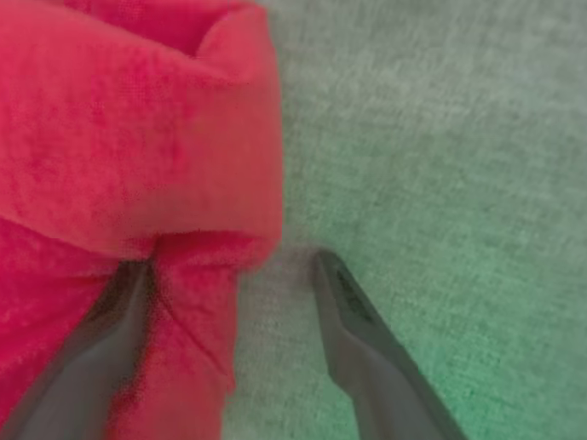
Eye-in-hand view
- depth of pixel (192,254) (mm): 88
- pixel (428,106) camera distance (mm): 85
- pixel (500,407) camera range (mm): 96
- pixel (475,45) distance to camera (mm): 83
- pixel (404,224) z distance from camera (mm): 89
